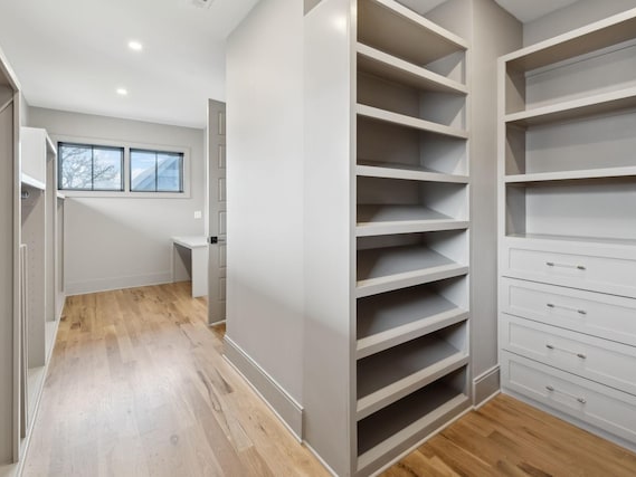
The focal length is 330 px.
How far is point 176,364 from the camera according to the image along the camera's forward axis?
8.10 ft

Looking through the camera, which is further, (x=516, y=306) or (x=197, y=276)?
(x=197, y=276)

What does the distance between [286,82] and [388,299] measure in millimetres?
1342

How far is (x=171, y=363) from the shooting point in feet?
8.13

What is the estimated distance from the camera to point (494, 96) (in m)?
2.11

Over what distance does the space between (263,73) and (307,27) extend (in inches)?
19.5

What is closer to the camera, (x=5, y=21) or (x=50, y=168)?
(x=5, y=21)

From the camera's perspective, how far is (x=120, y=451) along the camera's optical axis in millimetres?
1568

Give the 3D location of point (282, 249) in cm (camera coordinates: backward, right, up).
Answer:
(-189, -21, -6)

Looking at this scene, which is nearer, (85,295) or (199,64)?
(199,64)

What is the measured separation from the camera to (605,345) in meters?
1.80

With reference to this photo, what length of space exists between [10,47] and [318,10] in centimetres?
271

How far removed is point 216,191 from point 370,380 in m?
2.42

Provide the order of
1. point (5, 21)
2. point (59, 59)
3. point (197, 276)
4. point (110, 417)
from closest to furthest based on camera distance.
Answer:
point (110, 417), point (5, 21), point (59, 59), point (197, 276)

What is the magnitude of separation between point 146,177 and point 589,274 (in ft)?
17.2

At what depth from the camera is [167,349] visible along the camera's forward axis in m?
2.73

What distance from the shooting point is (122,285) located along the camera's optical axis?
4712mm

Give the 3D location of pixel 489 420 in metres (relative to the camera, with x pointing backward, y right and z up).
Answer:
(-1.92, 0.96, -1.02)

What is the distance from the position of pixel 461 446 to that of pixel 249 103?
7.61 ft

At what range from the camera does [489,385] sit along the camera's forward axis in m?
2.13

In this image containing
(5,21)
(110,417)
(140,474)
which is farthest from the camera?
(5,21)

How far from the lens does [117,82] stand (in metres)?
3.29

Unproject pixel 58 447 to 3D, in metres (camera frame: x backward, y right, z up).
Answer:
(-1.58, -1.28, -1.03)
